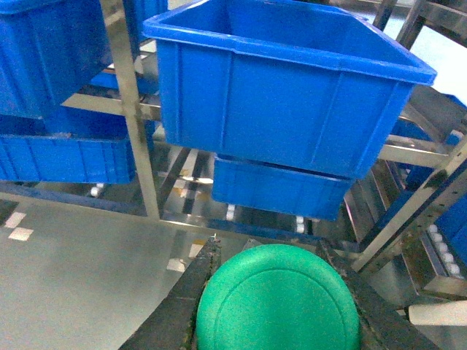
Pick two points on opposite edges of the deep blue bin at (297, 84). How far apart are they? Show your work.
True span ~ 31.2 cm
Edge pixels: (158, 58), (404, 104)
Span in the image = sqrt((404 - 158)**2 + (104 - 58)**2) = 250 px
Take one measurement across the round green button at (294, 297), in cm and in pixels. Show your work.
True span ~ 3.5 cm
Edge pixels: (201, 297), (351, 297)
Span in the image = 351 - 201 = 150 px
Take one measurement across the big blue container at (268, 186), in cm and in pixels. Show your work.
True span ~ 39.7 cm
Edge pixels: (214, 177), (342, 200)
Span in the image = sqrt((342 - 214)**2 + (200 - 177)**2) = 130 px
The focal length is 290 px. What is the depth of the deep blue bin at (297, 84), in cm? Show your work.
Distance from the camera = focal length * true span / span in the image = 290 * 31.2 / 250 = 36.2 cm
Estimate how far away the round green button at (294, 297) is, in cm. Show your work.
Distance from the camera = focal length * true span / span in the image = 290 * 3.5 / 150 = 6.8 cm
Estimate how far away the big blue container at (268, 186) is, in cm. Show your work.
Distance from the camera = focal length * true span / span in the image = 290 * 39.7 / 130 = 88.6 cm
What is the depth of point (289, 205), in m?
0.93
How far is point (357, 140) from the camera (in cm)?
39.8
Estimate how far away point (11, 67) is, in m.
0.41
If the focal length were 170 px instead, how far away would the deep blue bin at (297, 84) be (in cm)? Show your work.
Distance from the camera = focal length * true span / span in the image = 170 * 31.2 / 250 = 21.2 cm
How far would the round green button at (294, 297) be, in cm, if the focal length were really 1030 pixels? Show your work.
Distance from the camera = focal length * true span / span in the image = 1030 * 3.5 / 150 = 24.0 cm
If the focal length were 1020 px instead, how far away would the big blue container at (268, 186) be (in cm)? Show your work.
Distance from the camera = focal length * true span / span in the image = 1020 * 39.7 / 130 = 311.5 cm
